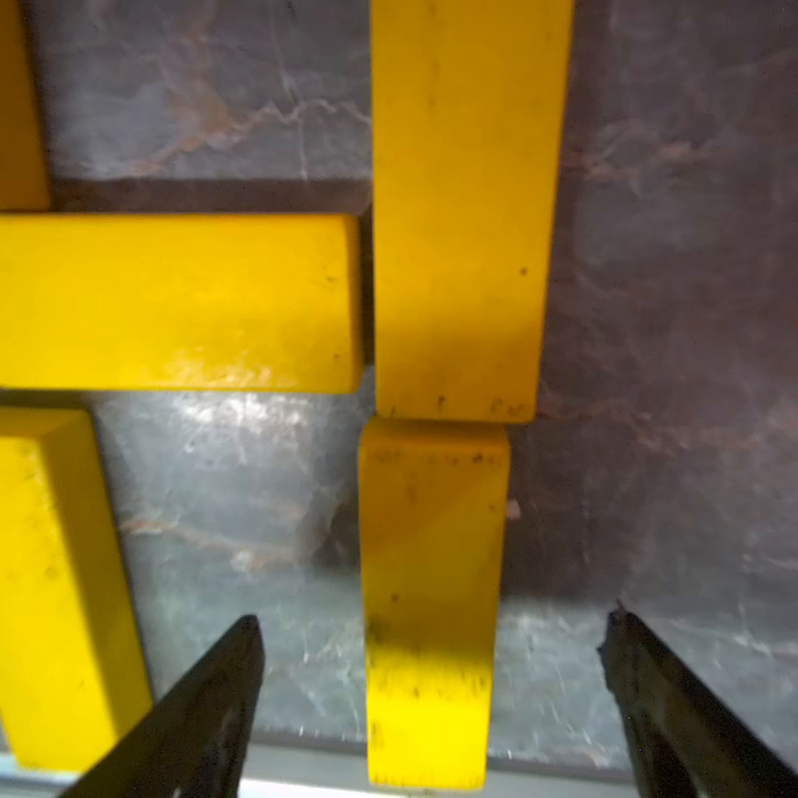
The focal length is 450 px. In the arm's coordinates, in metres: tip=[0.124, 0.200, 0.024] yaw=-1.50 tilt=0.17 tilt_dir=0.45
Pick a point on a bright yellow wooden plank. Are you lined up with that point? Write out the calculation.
Bright yellow wooden plank: at (431, 540)
Spot straight below the gripper: (435, 630)
Offset right in the picture: about -0.001 m
Offset up in the picture: about 0.021 m
Picture right, in the arm's axes = (cos(yaw), sin(yaw)) = (cos(-1.50), sin(-1.50)) = (0.071, -0.997)
Picture up, in the arm's axes = (-sin(yaw), cos(yaw)) = (0.997, 0.071)
Move = offset right * picture right + offset up * picture up = -0.001 * (0.071, -0.997) + 0.021 * (0.997, 0.071) = (0.021, 0.002) m
Goal = tip + move = (0.124, 0.200) + (0.021, 0.002) = (0.145, 0.202) m
Distance to move = sqrt(0.021^2 + 0.002^2) = 0.021 m
Lined up (within 0.02 m)? 0.021 >= 0.02, so no
